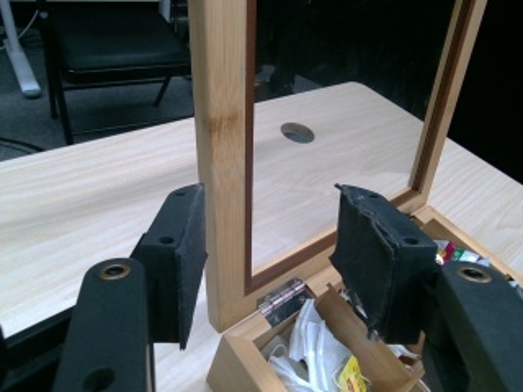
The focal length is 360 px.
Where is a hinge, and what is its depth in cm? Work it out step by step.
Pixel: (280, 304)
Edges: (277, 289), (292, 312)
Apparent size = √((292 - 277)² + (312 - 289)²) = 27 px
True size ≈ 1.7 cm
Depth = focal length × true size / apparent size = 360 × 1.7 / 27 = 22.7 cm
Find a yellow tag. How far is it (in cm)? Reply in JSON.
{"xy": [352, 376], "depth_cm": 20.5}
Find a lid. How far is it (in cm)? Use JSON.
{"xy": [340, 134], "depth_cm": 21.1}
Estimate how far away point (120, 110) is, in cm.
149.7
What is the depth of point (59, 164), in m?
0.367
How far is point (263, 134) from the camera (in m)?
0.168
